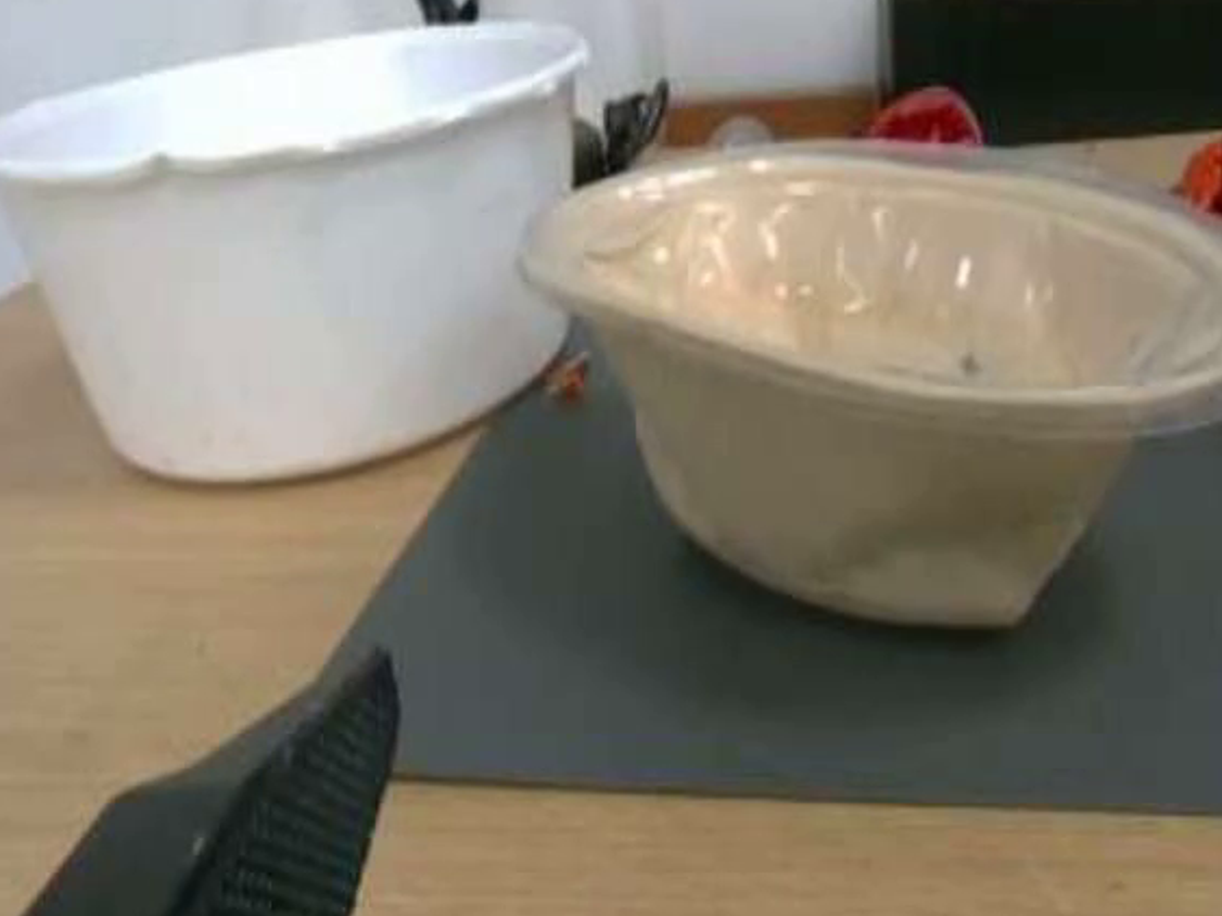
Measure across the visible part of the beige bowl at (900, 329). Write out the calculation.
Real size: about 13.5 cm
Endpoints: (884, 616), (910, 152)
Size in pixels = sqrt((910 - 884)^2 + (616 - 152)^2) = 465 px
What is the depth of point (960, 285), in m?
0.323
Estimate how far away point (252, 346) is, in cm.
34.7
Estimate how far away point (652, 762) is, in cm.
24.7
